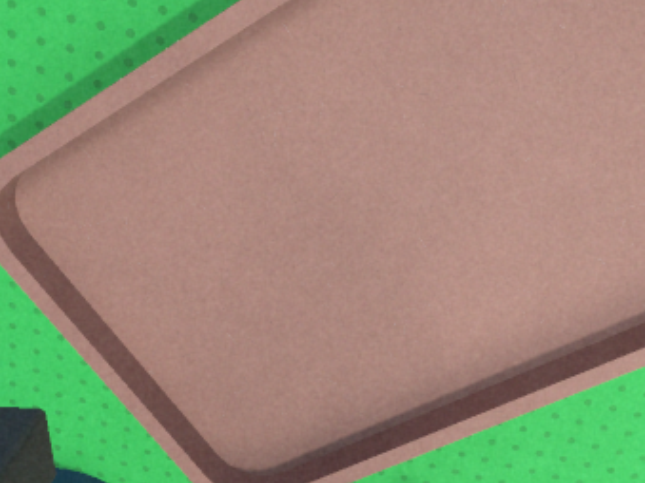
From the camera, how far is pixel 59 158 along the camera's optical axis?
299mm

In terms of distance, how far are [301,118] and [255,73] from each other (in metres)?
0.021

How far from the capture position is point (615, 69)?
25.0 cm

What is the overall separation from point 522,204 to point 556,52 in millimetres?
54

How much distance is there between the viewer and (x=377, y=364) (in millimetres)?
317

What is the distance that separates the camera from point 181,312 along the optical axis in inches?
12.64

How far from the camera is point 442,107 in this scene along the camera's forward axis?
266 millimetres

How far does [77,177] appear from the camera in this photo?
30.1 cm

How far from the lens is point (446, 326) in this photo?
30.4 centimetres

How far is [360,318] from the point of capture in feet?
1.012

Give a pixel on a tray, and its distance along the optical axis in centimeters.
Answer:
(411, 191), 28.1 centimeters

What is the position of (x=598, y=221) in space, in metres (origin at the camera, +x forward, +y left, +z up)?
(0.274, -0.097, 0.007)

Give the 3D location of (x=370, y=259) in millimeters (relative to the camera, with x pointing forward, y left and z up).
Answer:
(296, -18, -7)
